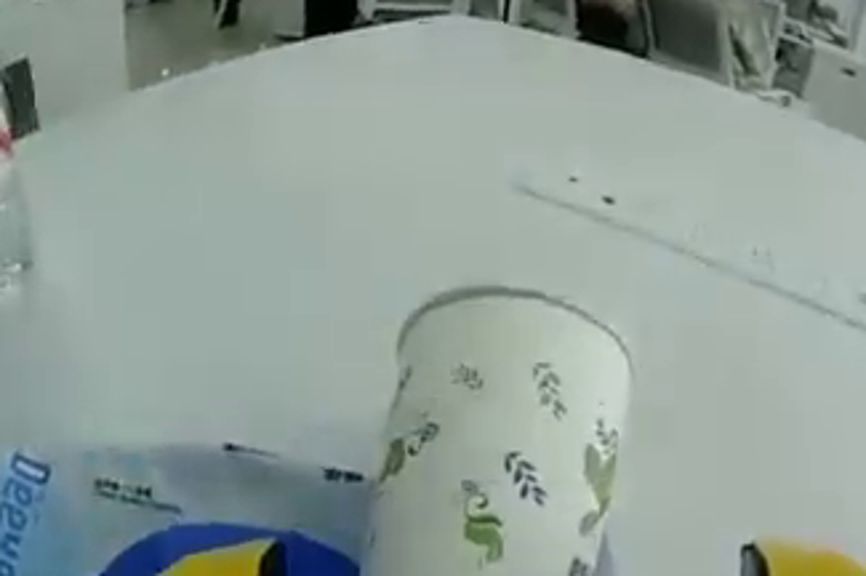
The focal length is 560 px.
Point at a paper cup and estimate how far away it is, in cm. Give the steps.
Pixel: (507, 420)
Edges: (384, 452), (610, 489)
Apparent size = √((610 - 384)² + (489 - 452)²) = 229 px
Physical size ≈ 5.4 cm
Depth = focal length · physical size / apparent size = 560 · 5.4 / 229 = 13.2 cm
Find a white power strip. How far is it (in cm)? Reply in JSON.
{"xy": [638, 214], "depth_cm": 37.7}
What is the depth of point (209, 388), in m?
0.204
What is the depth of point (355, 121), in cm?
45.0
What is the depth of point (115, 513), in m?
0.141
